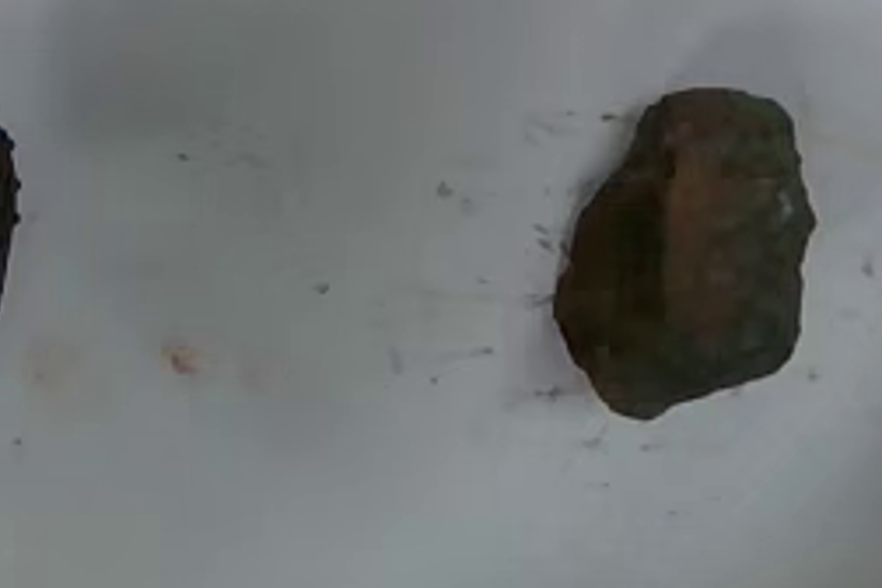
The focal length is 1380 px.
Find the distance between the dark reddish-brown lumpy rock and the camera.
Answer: 11.2 cm.
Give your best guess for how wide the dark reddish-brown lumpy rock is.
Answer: 2.0 cm.
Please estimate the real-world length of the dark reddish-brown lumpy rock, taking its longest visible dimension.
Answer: 2.8 cm.
